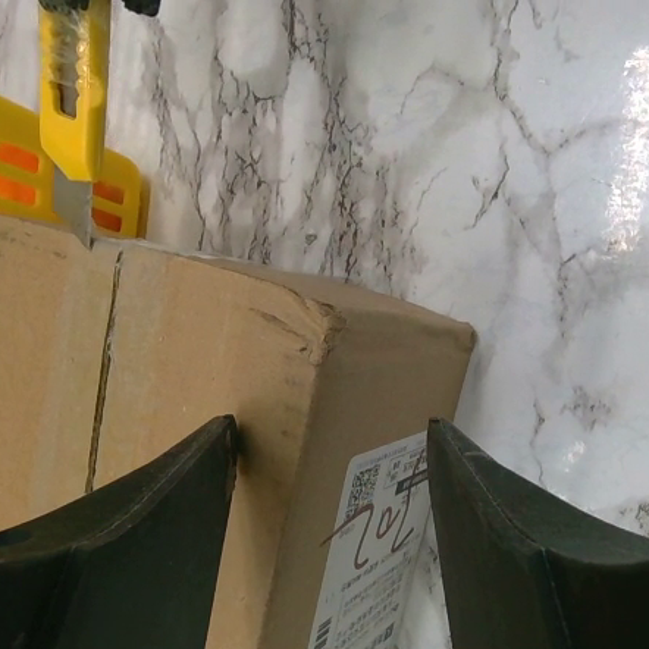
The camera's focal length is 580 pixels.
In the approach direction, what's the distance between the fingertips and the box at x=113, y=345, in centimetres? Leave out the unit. 3.6
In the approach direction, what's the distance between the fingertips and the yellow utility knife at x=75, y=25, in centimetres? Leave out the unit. 8.6
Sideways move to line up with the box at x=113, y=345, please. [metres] left 0.068
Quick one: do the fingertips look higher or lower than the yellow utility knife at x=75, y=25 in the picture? lower
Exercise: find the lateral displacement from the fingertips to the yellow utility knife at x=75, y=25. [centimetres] left 6.9
